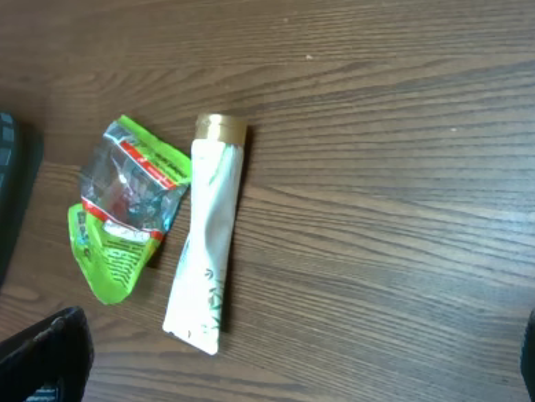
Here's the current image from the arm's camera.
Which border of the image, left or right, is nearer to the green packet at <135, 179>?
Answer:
Left
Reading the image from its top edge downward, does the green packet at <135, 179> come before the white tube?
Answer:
Yes
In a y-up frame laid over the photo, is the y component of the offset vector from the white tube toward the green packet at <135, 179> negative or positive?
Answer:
Positive
